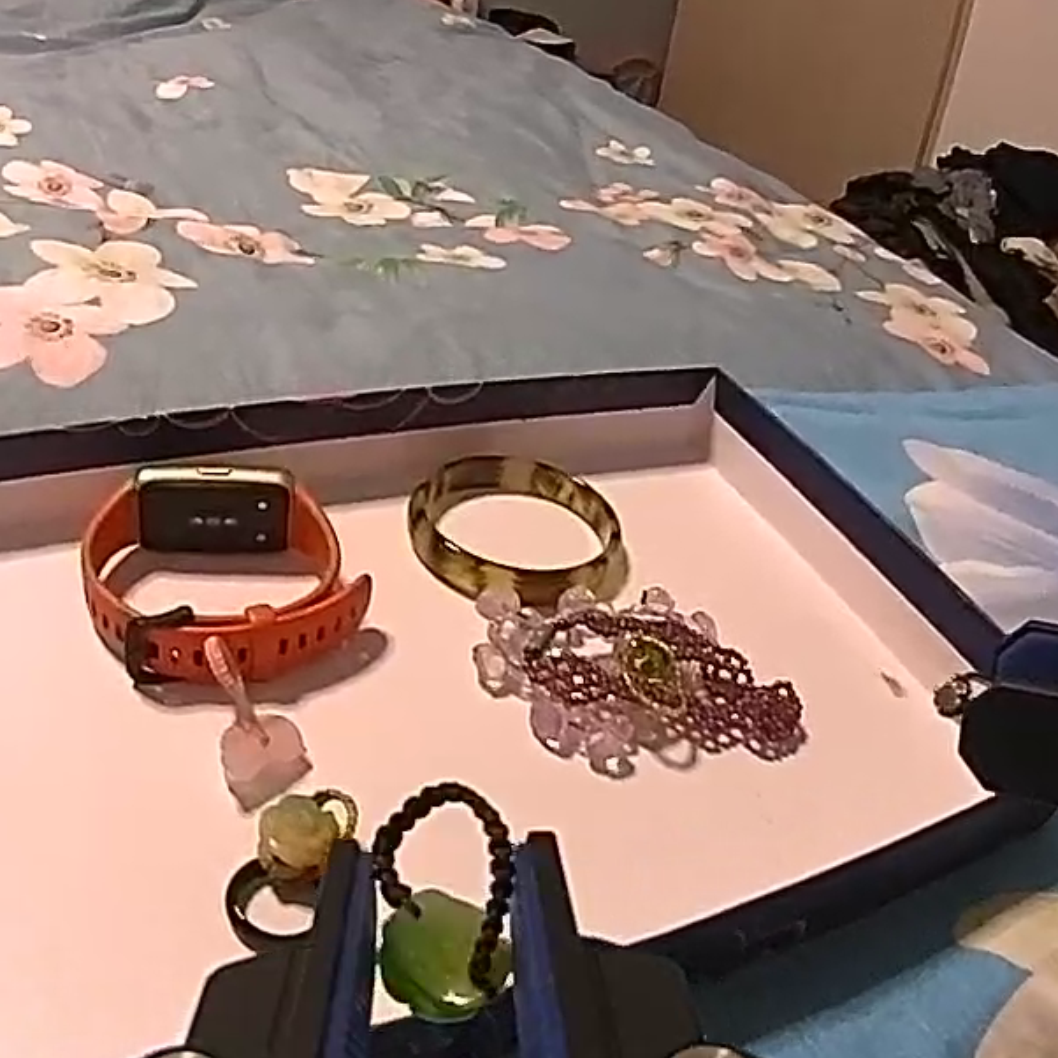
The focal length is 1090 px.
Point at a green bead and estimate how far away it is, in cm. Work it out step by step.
Position in the image: (429, 939)
Edges: (398, 1000), (482, 917)
Size in pixels = √((482 - 398)² + (1000 - 917)²) = 118 px
Physical size ≈ 1.4 cm
Depth = focal length × physical size / size in pixels = 1090 × 1.4 / 118 = 12.9 cm
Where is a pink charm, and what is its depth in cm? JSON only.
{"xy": [264, 758], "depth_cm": 23.1}
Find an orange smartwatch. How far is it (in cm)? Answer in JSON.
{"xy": [176, 512], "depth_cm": 28.2}
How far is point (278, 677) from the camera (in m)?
0.259
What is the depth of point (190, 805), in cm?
22.7
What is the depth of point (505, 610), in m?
0.272
